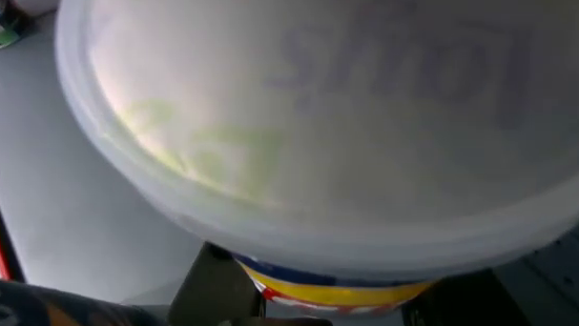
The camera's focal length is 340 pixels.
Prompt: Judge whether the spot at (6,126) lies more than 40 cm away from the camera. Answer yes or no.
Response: No

